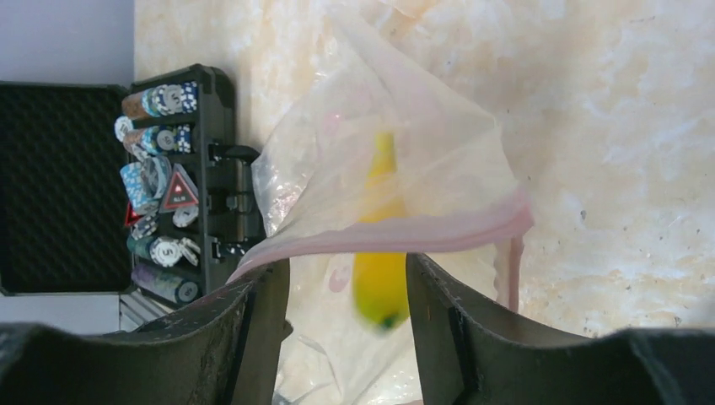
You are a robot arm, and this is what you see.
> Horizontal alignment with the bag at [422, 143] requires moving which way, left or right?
Right!
